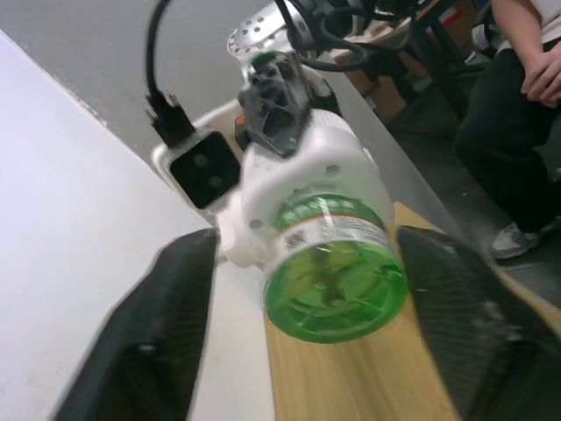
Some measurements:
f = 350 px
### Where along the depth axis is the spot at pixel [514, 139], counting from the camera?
33.6 inches

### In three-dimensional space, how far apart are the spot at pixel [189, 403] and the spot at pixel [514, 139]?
39.9 inches

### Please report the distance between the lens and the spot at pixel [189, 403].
2.9 inches

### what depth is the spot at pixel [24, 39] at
25.5 inches

